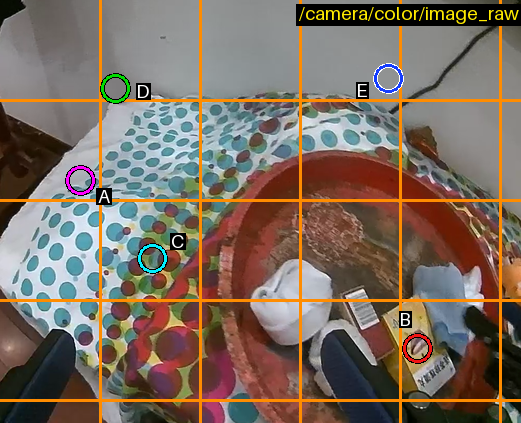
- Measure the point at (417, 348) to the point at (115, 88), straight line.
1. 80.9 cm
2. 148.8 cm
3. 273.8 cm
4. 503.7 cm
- 1. 80.9 cm
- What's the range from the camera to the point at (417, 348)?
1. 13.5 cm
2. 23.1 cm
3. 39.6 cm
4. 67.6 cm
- 2. 23.1 cm
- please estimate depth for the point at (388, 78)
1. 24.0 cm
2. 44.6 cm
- 2. 44.6 cm
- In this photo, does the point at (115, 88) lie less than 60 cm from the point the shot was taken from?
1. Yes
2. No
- 2. No
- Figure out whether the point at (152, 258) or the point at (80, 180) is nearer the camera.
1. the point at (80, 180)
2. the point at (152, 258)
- 2. the point at (152, 258)
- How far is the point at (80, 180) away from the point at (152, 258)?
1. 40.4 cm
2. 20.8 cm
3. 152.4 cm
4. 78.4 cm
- 2. 20.8 cm
